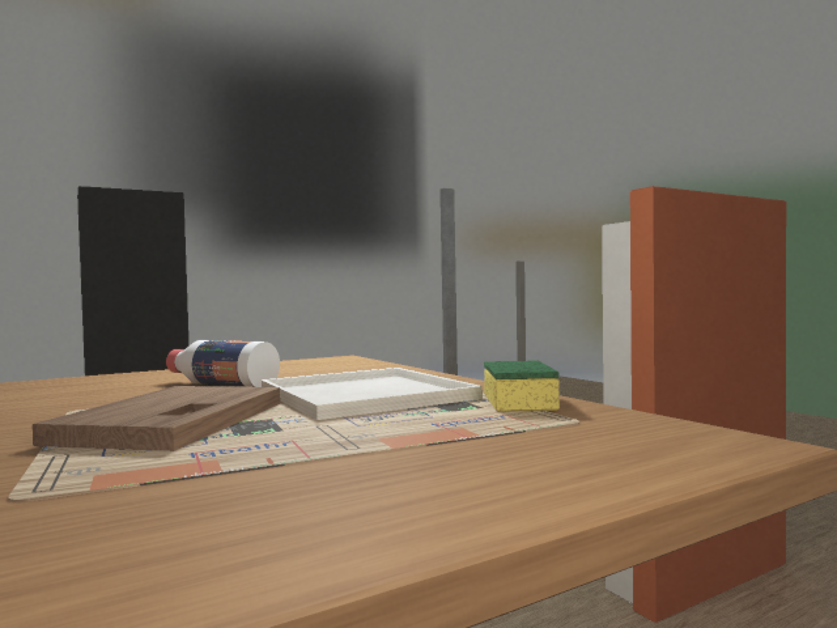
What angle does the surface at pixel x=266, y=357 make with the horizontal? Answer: ~90°
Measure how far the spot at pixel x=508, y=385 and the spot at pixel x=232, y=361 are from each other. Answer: ~12.9 in
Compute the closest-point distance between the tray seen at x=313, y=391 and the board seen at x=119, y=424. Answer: ~0.2 in
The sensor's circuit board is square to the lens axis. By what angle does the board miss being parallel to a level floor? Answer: ~88°
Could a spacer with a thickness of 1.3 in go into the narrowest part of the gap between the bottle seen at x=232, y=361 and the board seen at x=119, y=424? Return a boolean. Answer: true
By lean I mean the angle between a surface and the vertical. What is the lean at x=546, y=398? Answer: ~0°
